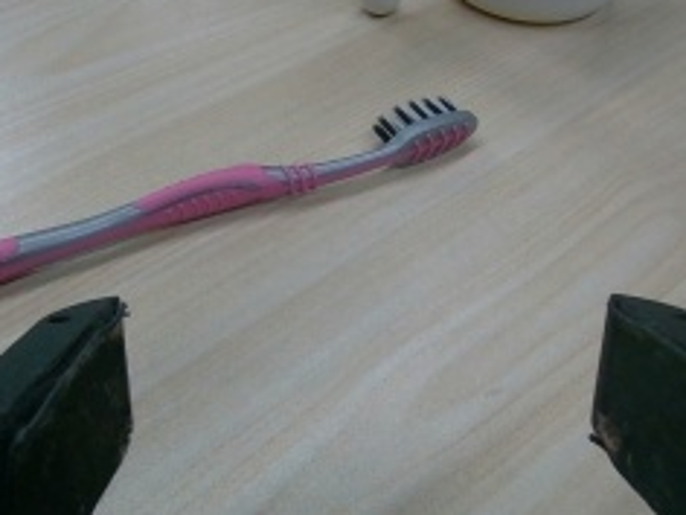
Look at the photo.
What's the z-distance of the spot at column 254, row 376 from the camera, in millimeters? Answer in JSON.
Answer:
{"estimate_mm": 148}
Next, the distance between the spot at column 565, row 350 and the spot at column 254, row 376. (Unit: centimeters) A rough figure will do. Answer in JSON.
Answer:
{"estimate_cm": 8}
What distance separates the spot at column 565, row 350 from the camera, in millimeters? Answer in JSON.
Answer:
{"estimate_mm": 158}
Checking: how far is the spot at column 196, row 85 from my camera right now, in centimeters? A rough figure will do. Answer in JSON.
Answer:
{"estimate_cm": 22}
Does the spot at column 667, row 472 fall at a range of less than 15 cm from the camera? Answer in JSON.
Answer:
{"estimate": true}
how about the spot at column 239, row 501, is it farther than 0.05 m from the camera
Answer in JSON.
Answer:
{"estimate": true}
